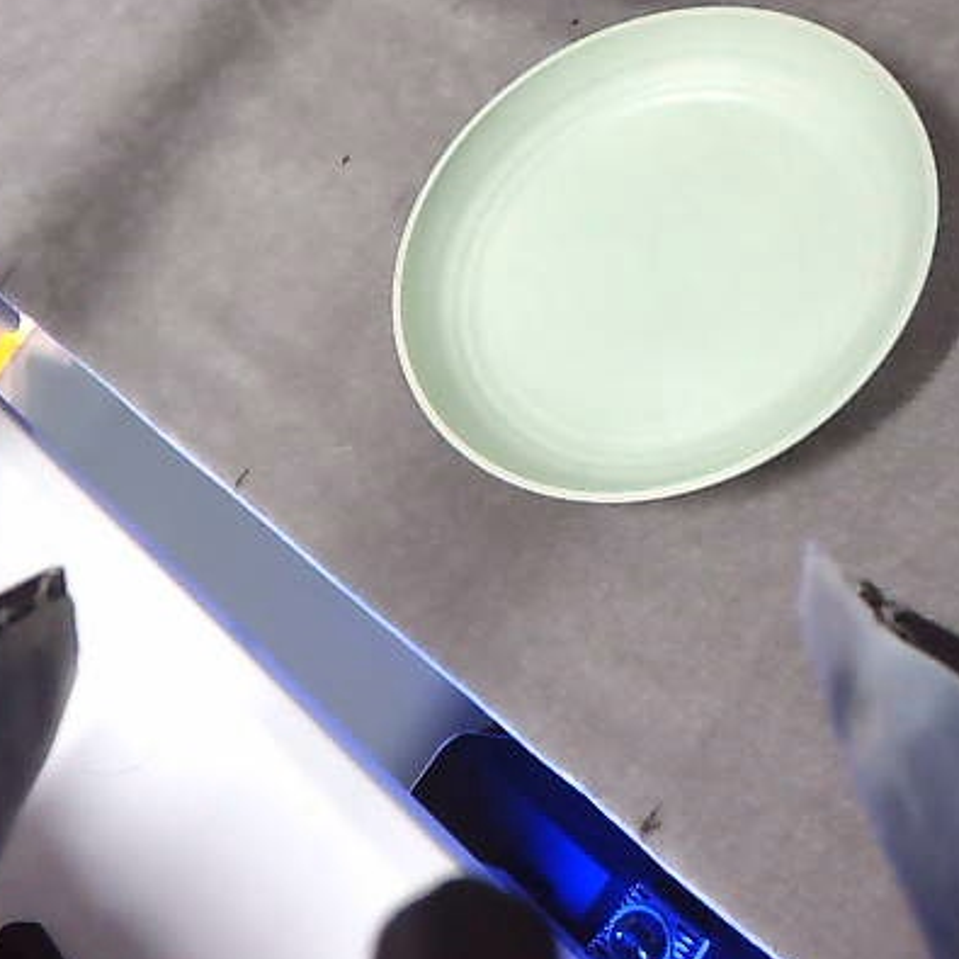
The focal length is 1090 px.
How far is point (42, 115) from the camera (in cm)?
63.9
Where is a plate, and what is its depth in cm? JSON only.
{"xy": [664, 253], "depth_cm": 40.7}
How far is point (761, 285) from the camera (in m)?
0.38
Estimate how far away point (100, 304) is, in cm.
55.0
